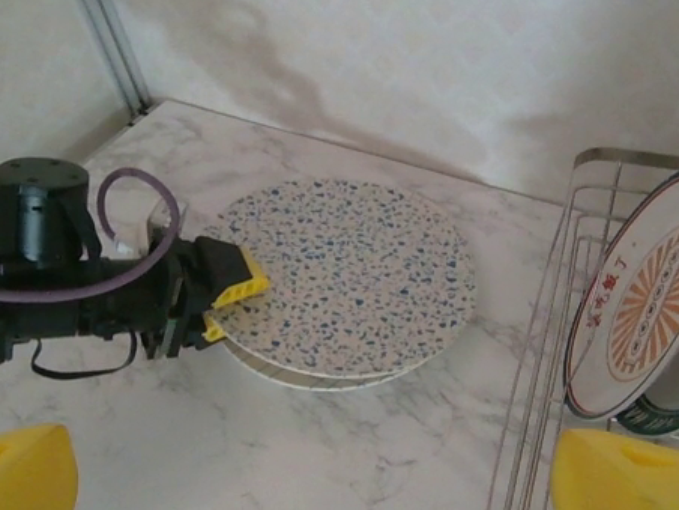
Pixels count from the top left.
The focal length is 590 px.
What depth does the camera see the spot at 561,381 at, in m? 0.475
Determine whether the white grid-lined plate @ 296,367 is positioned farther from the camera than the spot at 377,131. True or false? False
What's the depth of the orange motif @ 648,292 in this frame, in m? 0.406
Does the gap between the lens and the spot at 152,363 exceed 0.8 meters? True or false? False
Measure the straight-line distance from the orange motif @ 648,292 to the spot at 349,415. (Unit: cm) 23.5
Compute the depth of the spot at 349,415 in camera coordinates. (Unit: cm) 47.8
